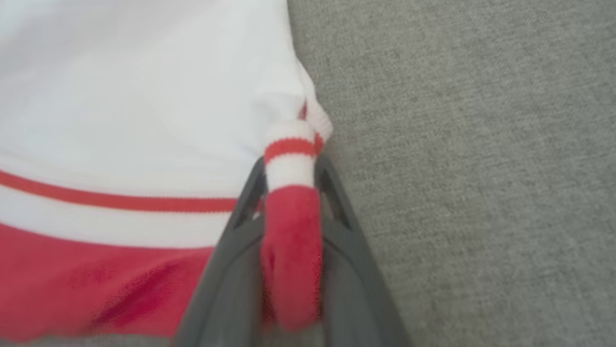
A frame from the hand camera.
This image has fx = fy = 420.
point (105, 233) depth (from camera) (mm) = 108
point (457, 24) distance from lens (mm) = 126
point (91, 113) ↔ point (457, 24) distance (mm) = 116
point (444, 47)/point (442, 322) farther from lens = point (444, 47)
3D distance between point (444, 47) and point (96, 62) (mm) = 112
point (91, 113) distance to camera (mm) = 124
